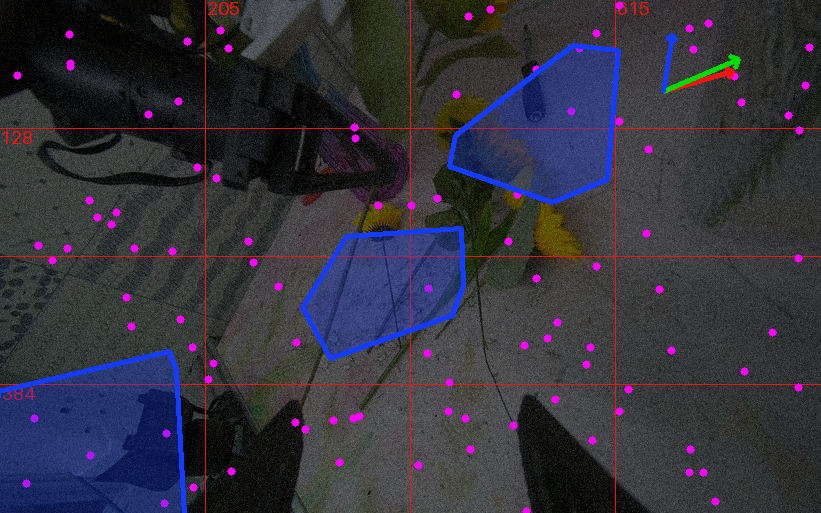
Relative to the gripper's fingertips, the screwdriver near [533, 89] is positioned 14.8cm right, 9.6cm up and 32.7cm forward.
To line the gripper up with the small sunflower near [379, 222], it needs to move 4.0cm left.
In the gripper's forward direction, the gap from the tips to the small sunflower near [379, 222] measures 30.5cm.
